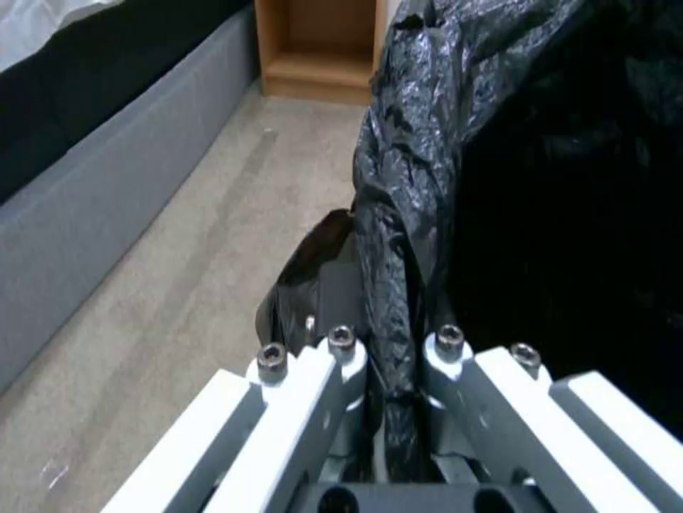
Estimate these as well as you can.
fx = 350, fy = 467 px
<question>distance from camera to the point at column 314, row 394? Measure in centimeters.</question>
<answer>~7.8 cm</answer>
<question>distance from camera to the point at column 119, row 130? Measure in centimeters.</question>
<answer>~68.4 cm</answer>
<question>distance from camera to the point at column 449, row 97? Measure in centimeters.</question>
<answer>~11.6 cm</answer>
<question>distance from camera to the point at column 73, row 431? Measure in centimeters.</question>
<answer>~50.1 cm</answer>
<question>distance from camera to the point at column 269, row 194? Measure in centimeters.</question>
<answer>~87.6 cm</answer>
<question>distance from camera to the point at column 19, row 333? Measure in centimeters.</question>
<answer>~52.7 cm</answer>
